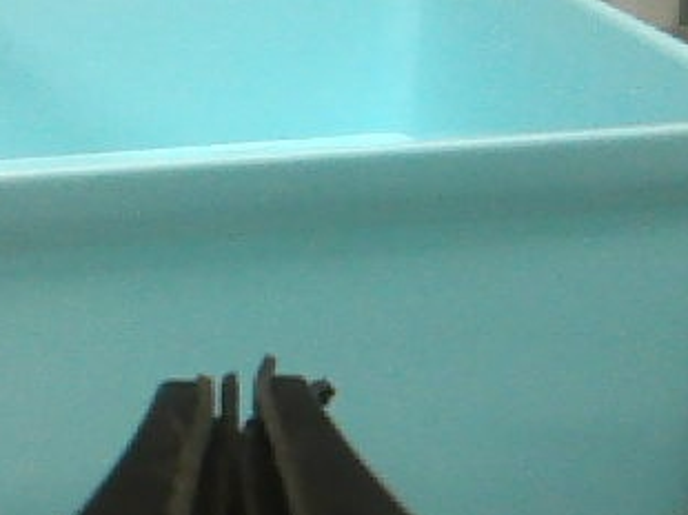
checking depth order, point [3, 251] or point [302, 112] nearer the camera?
point [3, 251]

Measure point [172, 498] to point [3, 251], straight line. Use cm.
10.6

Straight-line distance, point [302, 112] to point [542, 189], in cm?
31.4

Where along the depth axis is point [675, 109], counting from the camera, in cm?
23.6

